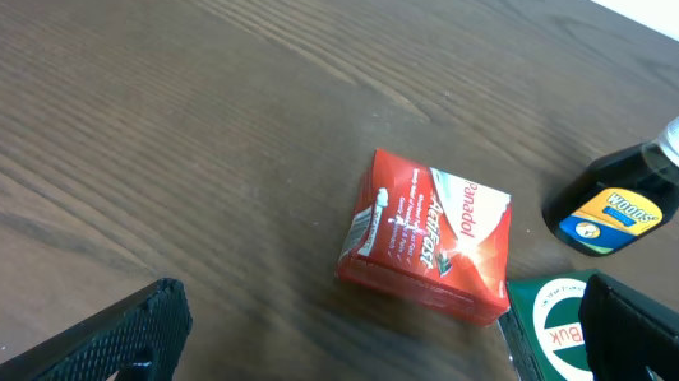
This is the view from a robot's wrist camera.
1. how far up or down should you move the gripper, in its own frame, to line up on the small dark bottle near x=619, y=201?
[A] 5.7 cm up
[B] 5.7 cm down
B
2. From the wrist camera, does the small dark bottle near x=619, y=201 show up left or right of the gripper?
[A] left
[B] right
B
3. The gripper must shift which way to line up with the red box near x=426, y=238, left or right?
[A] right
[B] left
A
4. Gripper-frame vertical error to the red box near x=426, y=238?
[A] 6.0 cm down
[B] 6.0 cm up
A
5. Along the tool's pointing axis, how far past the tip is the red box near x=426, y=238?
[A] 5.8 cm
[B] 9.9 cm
B
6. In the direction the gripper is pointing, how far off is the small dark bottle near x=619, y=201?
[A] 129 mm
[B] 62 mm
A
